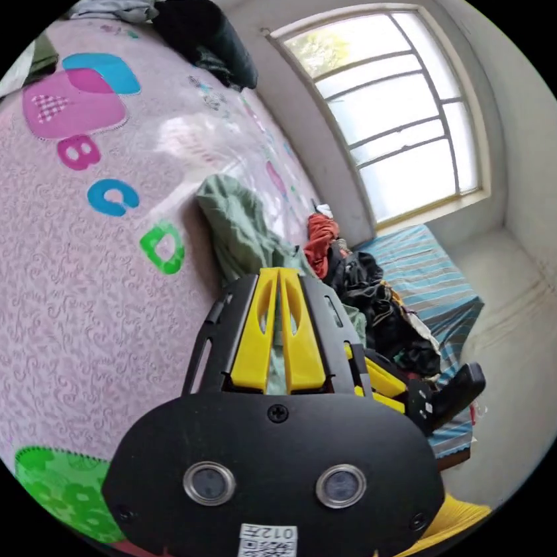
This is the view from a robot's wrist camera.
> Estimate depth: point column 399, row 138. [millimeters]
Around 1457 millimeters.
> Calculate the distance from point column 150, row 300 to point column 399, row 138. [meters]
Roughly 2.524 meters.
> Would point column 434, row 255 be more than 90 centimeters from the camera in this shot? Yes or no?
Yes
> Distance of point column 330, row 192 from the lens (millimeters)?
About 1792 millimeters from the camera.
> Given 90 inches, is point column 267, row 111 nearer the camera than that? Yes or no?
Yes
